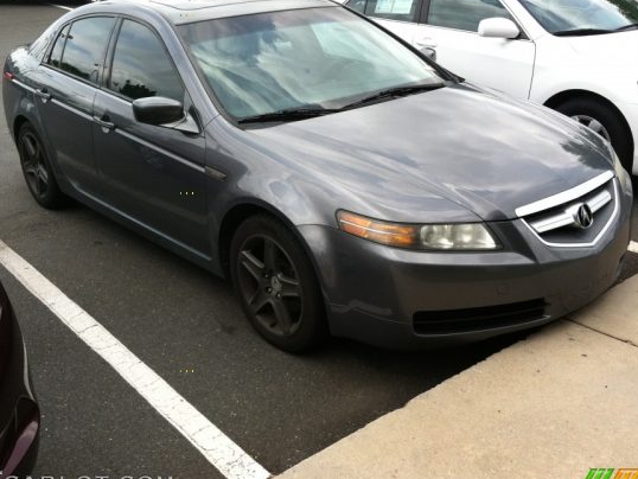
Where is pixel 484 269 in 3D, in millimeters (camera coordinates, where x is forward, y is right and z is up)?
(3136, 660, -121)

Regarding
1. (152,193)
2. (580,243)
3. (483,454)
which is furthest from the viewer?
(152,193)

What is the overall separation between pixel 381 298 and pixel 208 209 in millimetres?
1128

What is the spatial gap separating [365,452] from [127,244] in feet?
9.23

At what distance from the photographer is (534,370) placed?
327 centimetres

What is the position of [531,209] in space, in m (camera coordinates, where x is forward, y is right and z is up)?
(3.28, 0.89, 0.13)

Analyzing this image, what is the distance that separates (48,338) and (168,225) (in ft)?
2.79

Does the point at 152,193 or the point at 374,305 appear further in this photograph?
the point at 152,193

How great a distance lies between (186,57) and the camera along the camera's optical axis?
4.10m

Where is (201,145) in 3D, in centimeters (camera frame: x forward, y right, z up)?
(389, -58, 47)

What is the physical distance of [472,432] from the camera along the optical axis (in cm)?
293

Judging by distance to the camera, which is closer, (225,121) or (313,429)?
(313,429)

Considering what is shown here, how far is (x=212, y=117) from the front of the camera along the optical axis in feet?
12.7

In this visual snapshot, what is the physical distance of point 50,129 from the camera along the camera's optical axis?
5254 millimetres

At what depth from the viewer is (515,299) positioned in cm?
322

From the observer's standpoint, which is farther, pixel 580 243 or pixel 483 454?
pixel 580 243

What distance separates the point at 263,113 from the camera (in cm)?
391

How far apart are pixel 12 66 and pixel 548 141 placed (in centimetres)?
406

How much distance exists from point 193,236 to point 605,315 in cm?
207

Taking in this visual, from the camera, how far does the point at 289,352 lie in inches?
146

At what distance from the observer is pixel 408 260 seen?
3.13m

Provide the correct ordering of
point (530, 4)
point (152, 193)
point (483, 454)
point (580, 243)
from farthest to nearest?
1. point (530, 4)
2. point (152, 193)
3. point (580, 243)
4. point (483, 454)

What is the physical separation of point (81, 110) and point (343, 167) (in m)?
2.14
